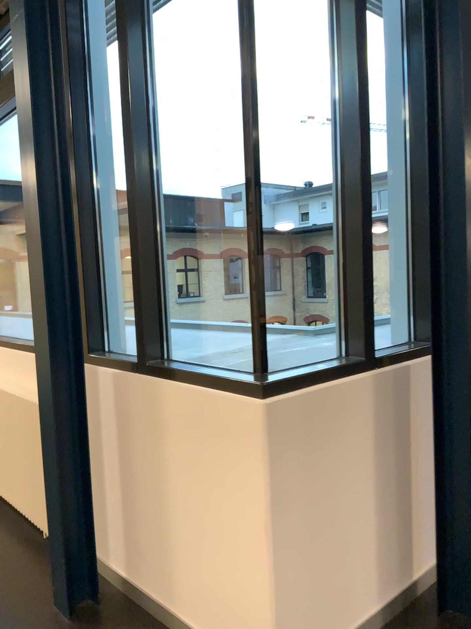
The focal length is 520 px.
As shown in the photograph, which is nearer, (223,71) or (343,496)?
(343,496)

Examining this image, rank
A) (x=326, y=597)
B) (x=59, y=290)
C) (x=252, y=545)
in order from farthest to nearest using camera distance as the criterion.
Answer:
1. (x=59, y=290)
2. (x=326, y=597)
3. (x=252, y=545)

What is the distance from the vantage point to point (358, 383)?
2014mm

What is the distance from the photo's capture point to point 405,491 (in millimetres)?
2283

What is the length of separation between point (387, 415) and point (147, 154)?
57.9 inches

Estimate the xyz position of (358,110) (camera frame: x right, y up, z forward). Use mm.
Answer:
(480, 764, 2035)

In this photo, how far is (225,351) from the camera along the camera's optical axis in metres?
2.18

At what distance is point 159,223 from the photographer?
7.46 ft

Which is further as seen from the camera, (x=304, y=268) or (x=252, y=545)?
(x=304, y=268)

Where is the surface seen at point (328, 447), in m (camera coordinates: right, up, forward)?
(0.34, -0.51, 1.91)

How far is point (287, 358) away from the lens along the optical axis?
101 inches

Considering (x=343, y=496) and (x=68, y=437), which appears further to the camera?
(x=68, y=437)

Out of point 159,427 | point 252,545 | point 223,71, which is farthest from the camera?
point 223,71

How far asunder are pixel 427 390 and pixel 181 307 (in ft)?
3.69

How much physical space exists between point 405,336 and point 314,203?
83cm

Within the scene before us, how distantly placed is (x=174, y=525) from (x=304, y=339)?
105 cm

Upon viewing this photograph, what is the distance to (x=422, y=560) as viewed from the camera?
7.62 ft

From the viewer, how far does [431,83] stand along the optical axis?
2.11 metres

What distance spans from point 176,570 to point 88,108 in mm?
2177

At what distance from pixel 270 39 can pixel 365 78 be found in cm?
194

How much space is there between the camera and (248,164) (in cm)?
181

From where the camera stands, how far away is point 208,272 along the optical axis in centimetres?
235

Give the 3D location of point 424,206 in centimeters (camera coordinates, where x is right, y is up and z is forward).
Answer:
(79, 42, 218)
